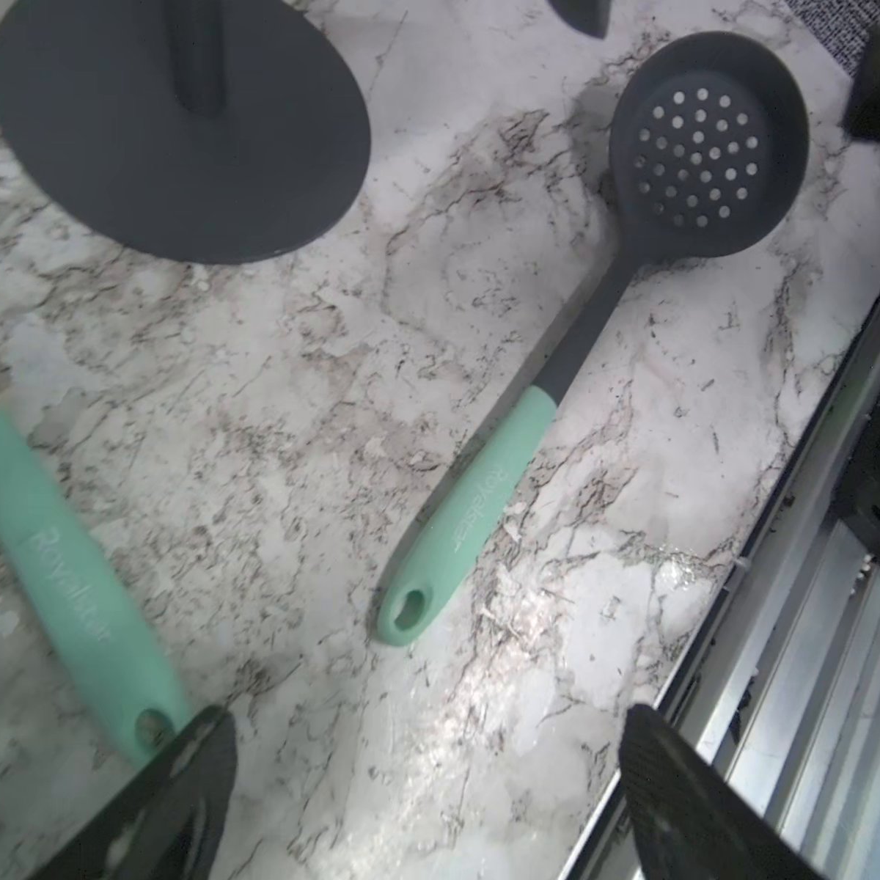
Q1. What is the forward (approach-axis) distance from the jaw tips to the mint-green handle at [439, 560]? Measure in inches.
A1. 2.9 inches.

